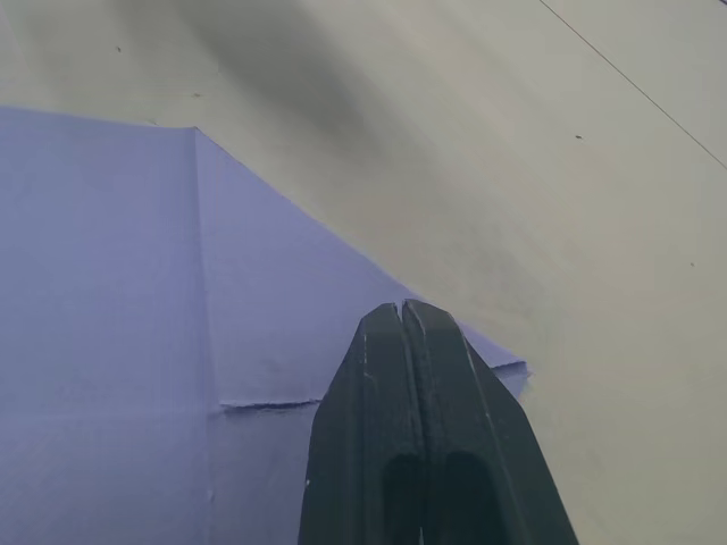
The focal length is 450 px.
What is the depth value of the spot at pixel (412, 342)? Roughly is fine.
Roughly 73mm

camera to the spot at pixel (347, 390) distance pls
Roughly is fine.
Roughly 67mm

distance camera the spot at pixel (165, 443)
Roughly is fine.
Roughly 80mm

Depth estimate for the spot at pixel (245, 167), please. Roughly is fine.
Roughly 124mm

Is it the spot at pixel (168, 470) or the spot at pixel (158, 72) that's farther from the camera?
The spot at pixel (158, 72)

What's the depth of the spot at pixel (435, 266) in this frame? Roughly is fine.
Roughly 130mm

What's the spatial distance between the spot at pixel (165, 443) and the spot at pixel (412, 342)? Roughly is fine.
Roughly 49mm

